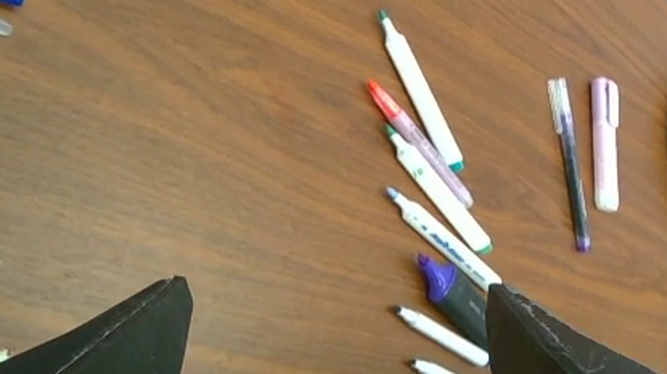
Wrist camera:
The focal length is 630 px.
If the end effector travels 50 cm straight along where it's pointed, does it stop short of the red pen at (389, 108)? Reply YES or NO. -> NO.
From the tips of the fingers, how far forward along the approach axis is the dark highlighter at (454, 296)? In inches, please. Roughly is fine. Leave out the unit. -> 5
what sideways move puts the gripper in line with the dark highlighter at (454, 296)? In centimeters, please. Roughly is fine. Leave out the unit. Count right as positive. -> 6
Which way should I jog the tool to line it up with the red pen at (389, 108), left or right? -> right
